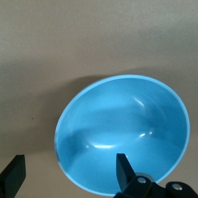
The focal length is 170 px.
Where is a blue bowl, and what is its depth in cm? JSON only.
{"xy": [122, 135], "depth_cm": 21.5}
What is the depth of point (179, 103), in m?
0.157
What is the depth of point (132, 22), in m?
0.187
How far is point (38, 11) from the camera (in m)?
0.177
